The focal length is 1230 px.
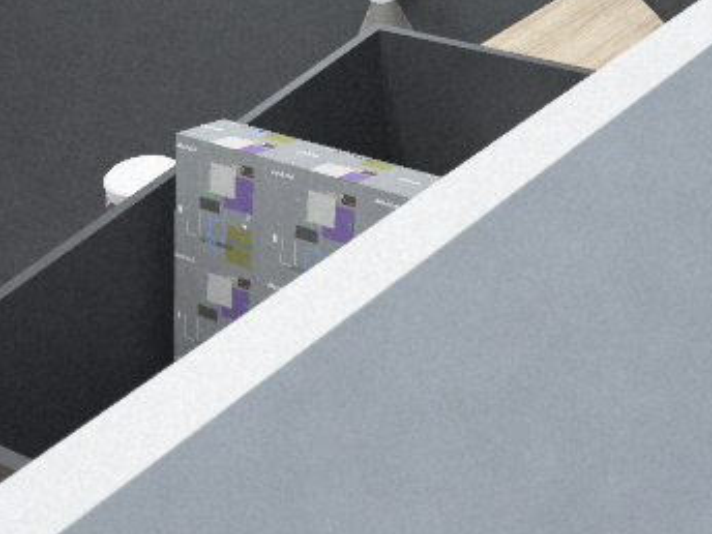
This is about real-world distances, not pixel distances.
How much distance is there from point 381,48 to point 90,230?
38.6 cm

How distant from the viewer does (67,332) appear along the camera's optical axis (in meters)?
0.937

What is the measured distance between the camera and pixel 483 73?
1137 mm

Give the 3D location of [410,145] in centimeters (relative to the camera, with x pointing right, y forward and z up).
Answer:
(5.6, 123.9, 12.3)

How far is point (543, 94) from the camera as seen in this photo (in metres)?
1.110

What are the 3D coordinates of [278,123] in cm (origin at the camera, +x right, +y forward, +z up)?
(-6.7, 108.6, 12.7)

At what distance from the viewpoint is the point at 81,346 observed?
95.4 cm

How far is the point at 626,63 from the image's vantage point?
37.3 cm

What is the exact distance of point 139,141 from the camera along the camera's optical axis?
8.727ft

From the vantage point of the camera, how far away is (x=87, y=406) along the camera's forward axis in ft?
3.213

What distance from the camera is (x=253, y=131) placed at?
0.969 m

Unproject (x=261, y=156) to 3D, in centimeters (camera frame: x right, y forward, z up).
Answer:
(-6.8, 91.3, 8.2)

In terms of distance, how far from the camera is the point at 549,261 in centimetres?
34.7
